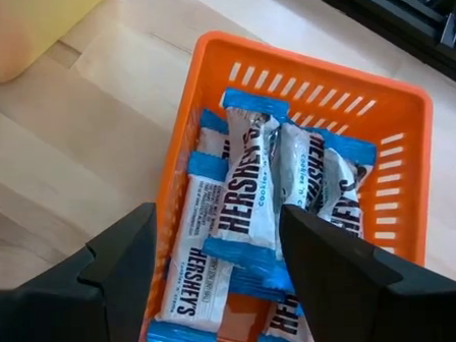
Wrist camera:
Robot, how far forward along the approach axis is the orange plastic basket at (401, 137) from your fingertips?
a. 2.4 inches
b. 1.5 inches
a
Sighting down the gripper, is the orange plastic basket at (401, 137) within 2 inches of that line?
a. No
b. Yes
a
